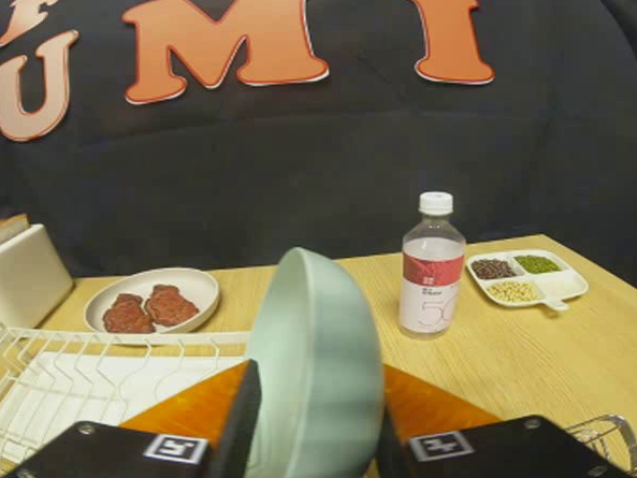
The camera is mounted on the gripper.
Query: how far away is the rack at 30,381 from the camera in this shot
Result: Approx. 27.3 cm
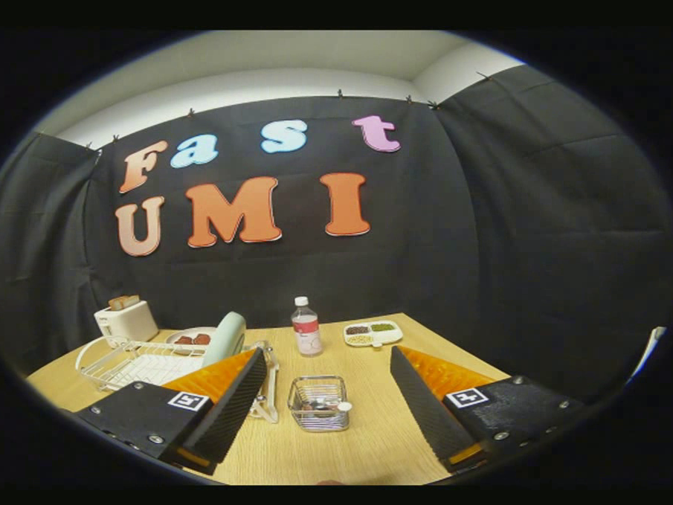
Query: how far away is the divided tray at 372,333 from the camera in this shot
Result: Approx. 65.1 cm
